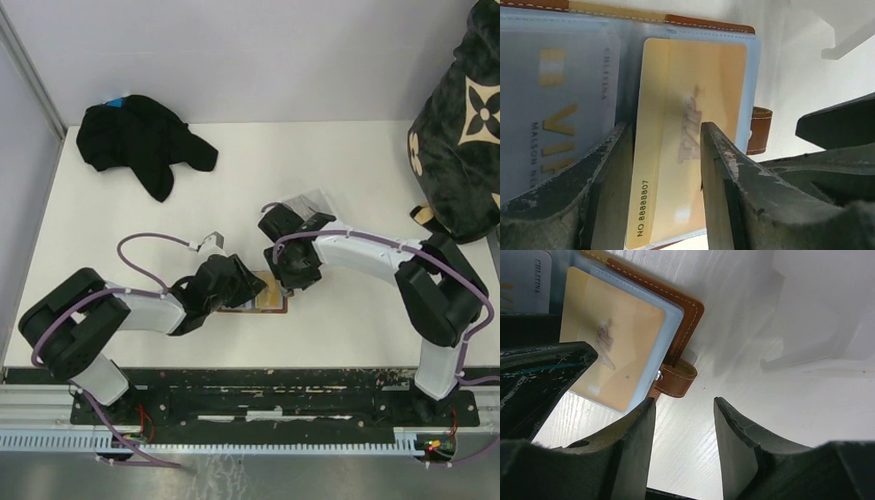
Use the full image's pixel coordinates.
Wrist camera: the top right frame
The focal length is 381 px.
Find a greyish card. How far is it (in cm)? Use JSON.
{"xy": [528, 108], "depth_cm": 11.5}
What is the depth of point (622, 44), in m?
0.133
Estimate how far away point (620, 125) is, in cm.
13.5
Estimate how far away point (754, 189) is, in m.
0.082
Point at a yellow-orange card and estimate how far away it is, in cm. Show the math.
Location: (691, 82)
Edge pixels: (677, 240), (695, 41)
Size in the image = sqrt((695 - 677)^2 + (240 - 41)^2) = 200 px
Actual size: about 8.7 cm
Distance from the camera = focal length * actual size / size in the image = 381 * 8.7 / 200 = 16.6 cm
